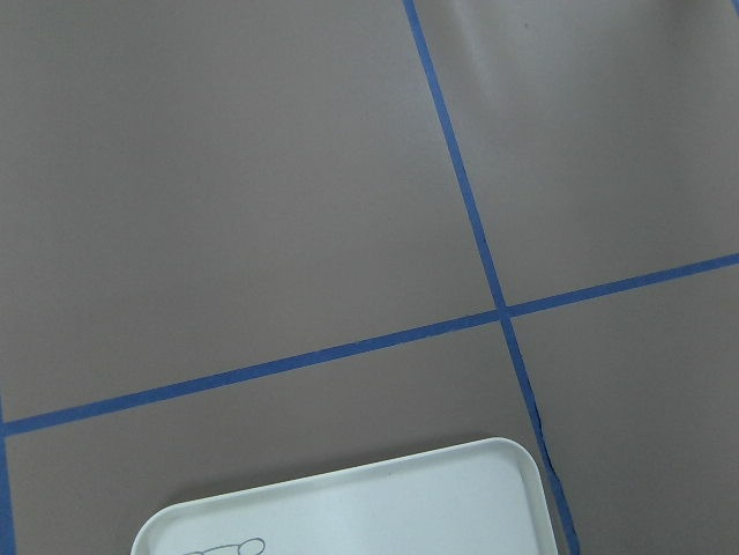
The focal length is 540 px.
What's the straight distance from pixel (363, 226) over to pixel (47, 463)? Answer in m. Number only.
0.299
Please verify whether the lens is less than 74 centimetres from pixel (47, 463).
Yes.
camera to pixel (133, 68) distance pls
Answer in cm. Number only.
47.0
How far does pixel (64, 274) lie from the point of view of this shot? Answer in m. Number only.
0.417
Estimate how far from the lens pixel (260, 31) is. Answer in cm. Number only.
50.0
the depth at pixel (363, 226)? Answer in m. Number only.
0.469
